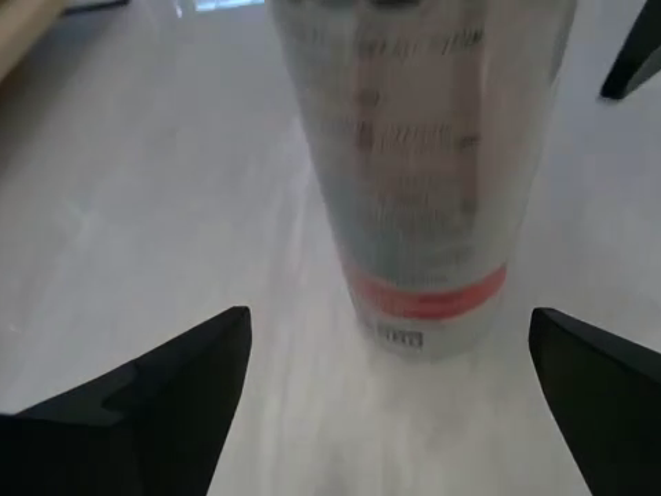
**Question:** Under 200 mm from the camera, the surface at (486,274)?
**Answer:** yes

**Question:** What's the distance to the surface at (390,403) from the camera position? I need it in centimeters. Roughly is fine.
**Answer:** 15 cm

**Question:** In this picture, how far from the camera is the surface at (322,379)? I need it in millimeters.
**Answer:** 164 mm

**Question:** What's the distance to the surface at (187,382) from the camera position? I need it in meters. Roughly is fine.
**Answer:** 0.08 m

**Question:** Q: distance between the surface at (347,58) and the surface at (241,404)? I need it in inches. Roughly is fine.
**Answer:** 5 in

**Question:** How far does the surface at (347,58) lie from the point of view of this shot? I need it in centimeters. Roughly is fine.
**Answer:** 8 cm

